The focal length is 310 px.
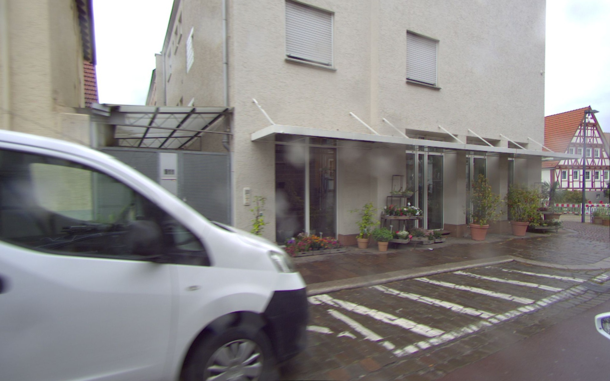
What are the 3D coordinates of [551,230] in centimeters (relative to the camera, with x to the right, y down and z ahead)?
(866, 128, 1111)

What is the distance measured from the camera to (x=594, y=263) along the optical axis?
21.2ft

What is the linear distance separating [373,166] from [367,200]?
2.75 feet

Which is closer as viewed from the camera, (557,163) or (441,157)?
(441,157)

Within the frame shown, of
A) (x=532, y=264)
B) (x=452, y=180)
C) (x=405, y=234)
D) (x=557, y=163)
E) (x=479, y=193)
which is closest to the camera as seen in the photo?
(x=532, y=264)

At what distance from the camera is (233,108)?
6441 mm

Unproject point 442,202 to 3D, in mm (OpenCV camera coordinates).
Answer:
(4344, 304, 10051)

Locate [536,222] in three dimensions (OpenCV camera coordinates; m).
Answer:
(8.19, 1.03, 11.21)

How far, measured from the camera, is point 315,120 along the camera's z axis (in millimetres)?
7347

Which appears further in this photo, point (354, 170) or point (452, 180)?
point (452, 180)

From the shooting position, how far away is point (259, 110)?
674 centimetres

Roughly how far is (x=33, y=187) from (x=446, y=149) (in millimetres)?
9719

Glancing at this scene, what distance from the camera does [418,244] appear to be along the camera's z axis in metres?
7.74

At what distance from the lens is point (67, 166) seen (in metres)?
1.74

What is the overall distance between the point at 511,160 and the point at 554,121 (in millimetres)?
38232

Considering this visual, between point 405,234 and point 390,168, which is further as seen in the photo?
point 390,168

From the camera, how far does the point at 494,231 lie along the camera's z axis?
1036cm

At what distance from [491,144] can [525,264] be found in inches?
148

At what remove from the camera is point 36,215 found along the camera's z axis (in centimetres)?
164

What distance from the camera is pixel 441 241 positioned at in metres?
8.41

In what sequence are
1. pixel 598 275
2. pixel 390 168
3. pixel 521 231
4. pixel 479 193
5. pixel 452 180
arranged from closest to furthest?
1. pixel 598 275
2. pixel 390 168
3. pixel 479 193
4. pixel 452 180
5. pixel 521 231

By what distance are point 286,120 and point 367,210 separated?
3.04 meters

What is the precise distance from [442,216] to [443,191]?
76cm
